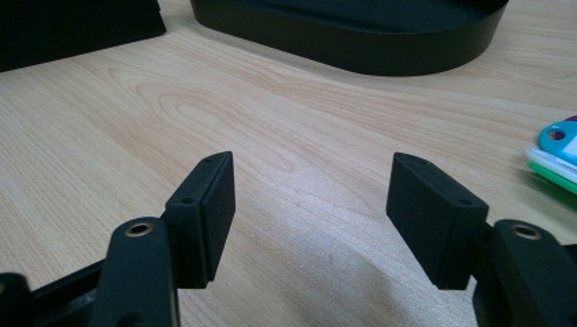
Camera distance of the key tags at 558,154?
A) 10.4 inches B) 19.6 inches C) 5.5 inches D) 2.9 inches
C) 5.5 inches

What's the camera depth reading for pixel 98,199?
A) 6.1 inches B) 11.6 inches C) 3.2 inches D) 22.0 inches
A) 6.1 inches

Work out how far pixel 174,17 is from the camera's viewpoint.
A) 7.6 inches B) 4.7 inches C) 2.9 inches D) 12.3 inches
D) 12.3 inches

What's the distance to pixel 406,168 from the camera position?
A) 10.9 inches B) 6.2 inches C) 3.5 inches
C) 3.5 inches

Quick one: depth of pixel 139,195?
A) 6.1 inches B) 27.4 inches C) 12.9 inches
A) 6.1 inches

Quick one: depth of pixel 433,267?
A) 8.6 inches B) 3.0 inches C) 14.7 inches D) 5.1 inches
B) 3.0 inches

Quick one: pixel 109,83 or pixel 189,126, which is farther out from the camera?
A) pixel 189,126 B) pixel 109,83
B) pixel 109,83

Distance, the key tags at 558,154 to pixel 189,126?
A) 15.6 inches B) 31.1 inches C) 7.8 inches
C) 7.8 inches

